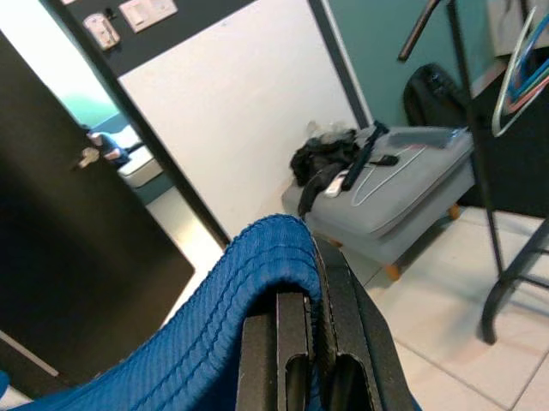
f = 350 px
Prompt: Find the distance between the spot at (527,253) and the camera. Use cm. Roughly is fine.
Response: That's 84 cm.

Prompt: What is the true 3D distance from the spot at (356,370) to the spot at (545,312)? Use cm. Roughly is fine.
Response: Somewhere around 106 cm.

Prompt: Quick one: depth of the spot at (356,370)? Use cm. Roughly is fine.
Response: The spot at (356,370) sits about 6 cm away.

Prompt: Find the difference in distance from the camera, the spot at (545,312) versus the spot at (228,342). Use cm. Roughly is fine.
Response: By about 77 cm.

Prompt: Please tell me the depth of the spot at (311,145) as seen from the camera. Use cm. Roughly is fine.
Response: About 115 cm.

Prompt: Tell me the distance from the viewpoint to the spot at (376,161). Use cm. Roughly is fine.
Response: Somewhere near 111 cm.

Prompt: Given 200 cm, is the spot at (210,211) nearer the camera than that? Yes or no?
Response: yes

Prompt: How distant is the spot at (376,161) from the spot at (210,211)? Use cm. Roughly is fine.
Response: I get 58 cm.

